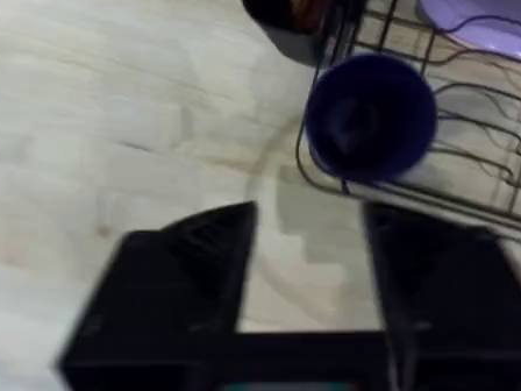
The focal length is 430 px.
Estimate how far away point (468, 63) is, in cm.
38.0
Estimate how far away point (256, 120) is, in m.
0.384
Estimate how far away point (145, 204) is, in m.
0.389
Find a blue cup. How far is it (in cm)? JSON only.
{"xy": [370, 112], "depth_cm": 37.4}
